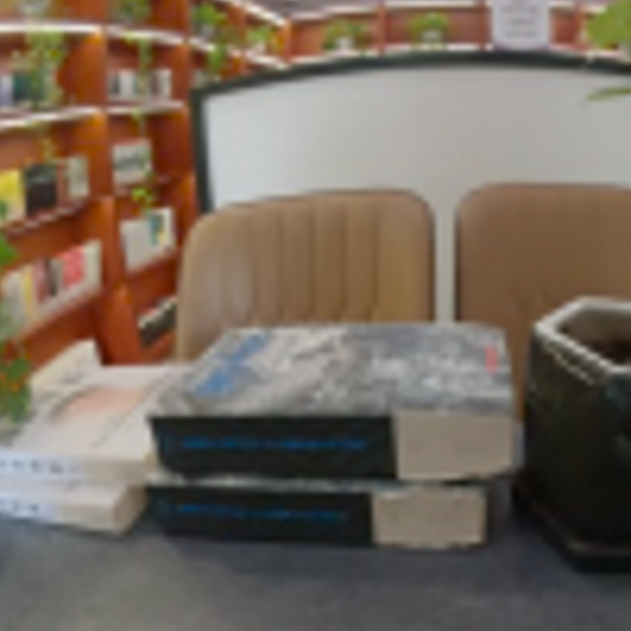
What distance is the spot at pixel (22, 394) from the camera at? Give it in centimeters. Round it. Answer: 44 cm or so.
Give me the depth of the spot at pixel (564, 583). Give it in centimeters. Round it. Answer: It's 23 cm away.
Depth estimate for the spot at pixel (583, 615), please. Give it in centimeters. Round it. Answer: Estimated at 21 cm.
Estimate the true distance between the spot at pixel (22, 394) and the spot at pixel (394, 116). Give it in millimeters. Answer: 1097 mm
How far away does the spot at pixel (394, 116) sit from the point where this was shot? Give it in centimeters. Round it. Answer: Depth: 129 cm.
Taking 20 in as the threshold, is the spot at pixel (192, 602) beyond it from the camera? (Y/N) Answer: N
